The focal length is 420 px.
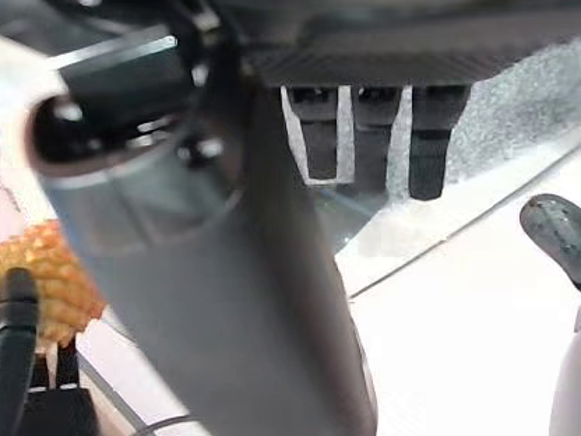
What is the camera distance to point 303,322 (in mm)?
63

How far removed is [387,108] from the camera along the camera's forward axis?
0.461 ft

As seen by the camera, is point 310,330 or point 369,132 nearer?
point 310,330

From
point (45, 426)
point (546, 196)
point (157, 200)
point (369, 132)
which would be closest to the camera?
point (157, 200)

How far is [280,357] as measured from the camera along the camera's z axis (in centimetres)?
6.2

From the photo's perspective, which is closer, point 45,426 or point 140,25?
point 140,25

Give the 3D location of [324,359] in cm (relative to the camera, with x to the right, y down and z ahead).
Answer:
(0.6, 2.3, 6.7)

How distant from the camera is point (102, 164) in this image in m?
0.046

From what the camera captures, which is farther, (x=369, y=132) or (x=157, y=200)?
(x=369, y=132)

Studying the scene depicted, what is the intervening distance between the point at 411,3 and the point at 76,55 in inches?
1.60

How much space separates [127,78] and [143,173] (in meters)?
0.015

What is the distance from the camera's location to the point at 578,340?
323 millimetres

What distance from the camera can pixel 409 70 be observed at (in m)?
0.063

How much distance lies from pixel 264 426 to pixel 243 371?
1.4 centimetres

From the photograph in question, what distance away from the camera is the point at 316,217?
6.7 cm

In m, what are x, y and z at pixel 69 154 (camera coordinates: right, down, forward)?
(-0.025, -0.007, 0.051)

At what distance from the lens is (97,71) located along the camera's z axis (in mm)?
53

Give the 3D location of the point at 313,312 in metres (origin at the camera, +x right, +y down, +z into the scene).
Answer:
(0.004, 0.014, 0.064)

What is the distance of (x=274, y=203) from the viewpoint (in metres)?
0.055

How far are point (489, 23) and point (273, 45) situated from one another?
0.029 m

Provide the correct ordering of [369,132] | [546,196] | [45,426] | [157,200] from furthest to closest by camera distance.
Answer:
[546,196] → [45,426] → [369,132] → [157,200]

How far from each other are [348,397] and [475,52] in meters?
0.060

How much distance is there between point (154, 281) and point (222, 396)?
24 mm
